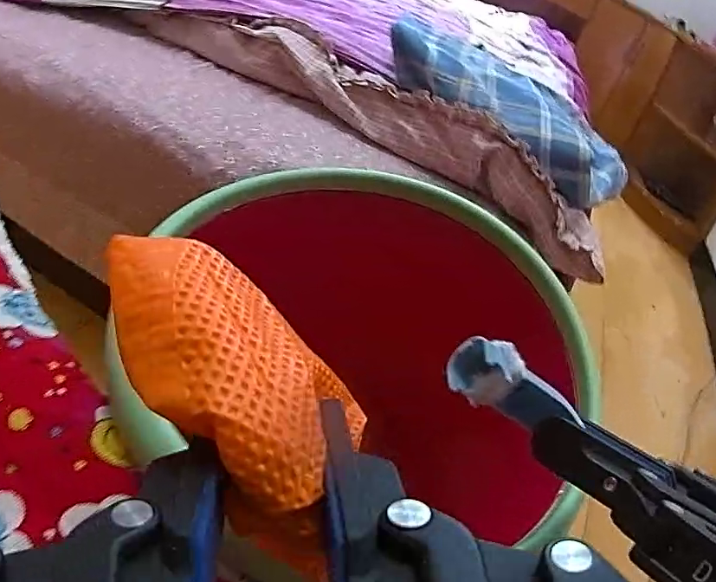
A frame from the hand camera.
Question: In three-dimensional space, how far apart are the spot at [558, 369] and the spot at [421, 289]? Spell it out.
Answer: eleven centimetres

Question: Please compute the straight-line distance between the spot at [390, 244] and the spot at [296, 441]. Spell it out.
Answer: twenty-five centimetres

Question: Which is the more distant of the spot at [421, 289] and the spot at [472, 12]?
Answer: the spot at [472, 12]

